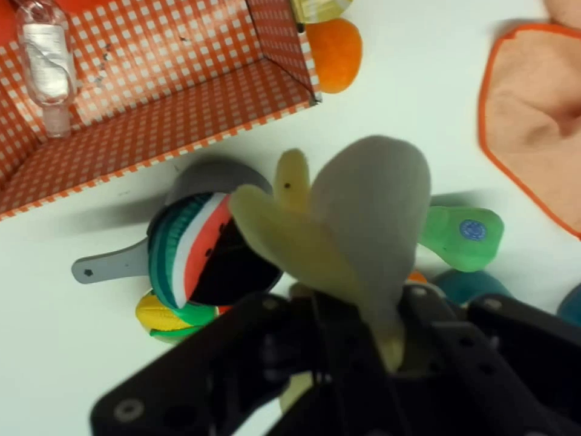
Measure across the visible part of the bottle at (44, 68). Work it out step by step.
Actual size ≈ 3.9 cm
Edge pixels: (24, 72), (74, 63)
Size in the image = √((74 - 24)² + (72 - 63)²) = 51 px
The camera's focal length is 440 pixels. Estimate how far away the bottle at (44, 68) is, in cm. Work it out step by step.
Depth = focal length · actual size / size in the image = 440 · 3.9 / 51 = 33.6 cm
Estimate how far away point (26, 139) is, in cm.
38.3
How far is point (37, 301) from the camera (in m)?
0.482
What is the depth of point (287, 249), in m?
0.131
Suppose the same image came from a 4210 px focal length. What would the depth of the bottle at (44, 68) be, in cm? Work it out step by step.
Depth = focal length · actual size / size in the image = 4210 · 3.9 / 51 = 321.9 cm
